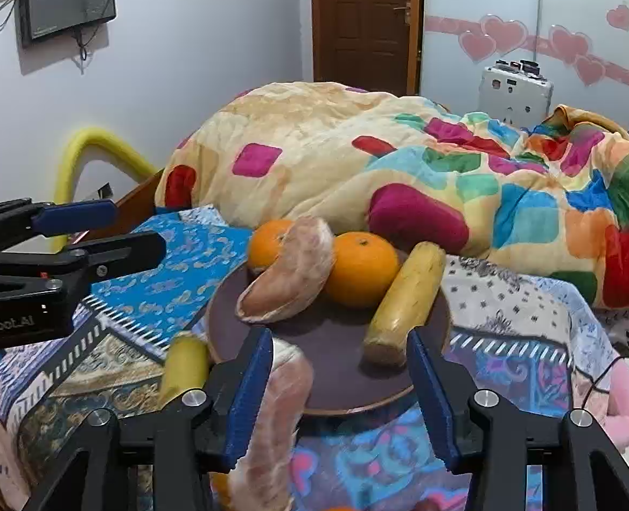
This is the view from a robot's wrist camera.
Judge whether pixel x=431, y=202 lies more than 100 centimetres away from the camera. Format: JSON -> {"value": false}
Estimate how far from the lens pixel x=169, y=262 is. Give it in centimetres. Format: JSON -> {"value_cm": 35.7}
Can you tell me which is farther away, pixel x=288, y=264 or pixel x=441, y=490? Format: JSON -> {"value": "pixel x=288, y=264"}
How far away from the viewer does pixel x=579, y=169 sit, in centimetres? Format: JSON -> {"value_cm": 57.9}
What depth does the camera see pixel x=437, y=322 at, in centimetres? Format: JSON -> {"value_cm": 24.3}
